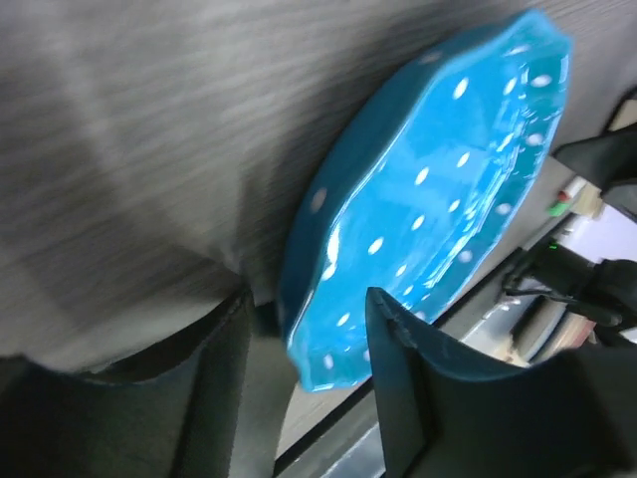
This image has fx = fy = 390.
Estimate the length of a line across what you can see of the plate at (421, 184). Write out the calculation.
Actual size ≈ 15.6 cm
Edges: (289, 356), (548, 21)
Apparent size = √((548 - 289)² + (356 - 21)²) = 423 px
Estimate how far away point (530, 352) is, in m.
0.894
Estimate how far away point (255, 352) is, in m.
0.176
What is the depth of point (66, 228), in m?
0.089
